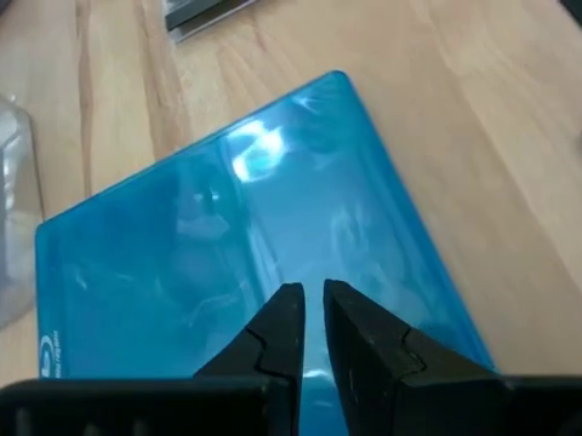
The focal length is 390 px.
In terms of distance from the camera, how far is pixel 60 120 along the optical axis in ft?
0.765

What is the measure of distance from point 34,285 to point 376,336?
0.193 meters

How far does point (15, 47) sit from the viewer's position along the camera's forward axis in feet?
0.921

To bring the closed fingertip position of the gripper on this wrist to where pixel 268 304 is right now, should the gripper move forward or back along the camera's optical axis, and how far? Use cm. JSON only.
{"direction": "back", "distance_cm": 2.2}

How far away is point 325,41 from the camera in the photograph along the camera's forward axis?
0.608 feet

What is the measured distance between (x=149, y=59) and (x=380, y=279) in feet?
0.602

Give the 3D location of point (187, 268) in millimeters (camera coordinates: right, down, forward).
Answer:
(-42, 20, 157)

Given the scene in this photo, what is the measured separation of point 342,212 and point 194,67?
12.5 cm

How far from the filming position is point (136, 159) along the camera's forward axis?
0.201m

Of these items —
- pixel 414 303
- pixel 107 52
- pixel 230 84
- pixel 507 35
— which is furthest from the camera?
pixel 107 52

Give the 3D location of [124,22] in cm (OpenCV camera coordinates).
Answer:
(-10.6, -12.4, 24.4)

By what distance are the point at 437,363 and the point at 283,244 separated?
89mm

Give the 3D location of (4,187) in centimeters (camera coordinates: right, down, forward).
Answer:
(-17.5, -1.9, 23.0)

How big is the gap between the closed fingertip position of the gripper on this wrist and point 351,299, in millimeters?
21

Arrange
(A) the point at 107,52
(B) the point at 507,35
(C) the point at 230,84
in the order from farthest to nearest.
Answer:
(A) the point at 107,52 → (C) the point at 230,84 → (B) the point at 507,35

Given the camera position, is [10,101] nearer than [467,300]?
No

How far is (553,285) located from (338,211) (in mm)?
71

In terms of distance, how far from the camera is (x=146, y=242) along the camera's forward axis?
0.547ft

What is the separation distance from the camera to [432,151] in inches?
5.94

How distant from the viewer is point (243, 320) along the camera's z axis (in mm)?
142

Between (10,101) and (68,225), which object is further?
(10,101)

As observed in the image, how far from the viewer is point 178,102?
204 millimetres

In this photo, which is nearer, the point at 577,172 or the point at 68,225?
the point at 577,172

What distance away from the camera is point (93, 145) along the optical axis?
215mm

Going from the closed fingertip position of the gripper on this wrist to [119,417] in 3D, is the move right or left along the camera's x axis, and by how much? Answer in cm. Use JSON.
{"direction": "left", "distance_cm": 2.1}

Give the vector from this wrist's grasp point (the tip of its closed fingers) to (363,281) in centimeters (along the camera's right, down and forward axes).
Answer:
(1.9, 0.1, 2.2)
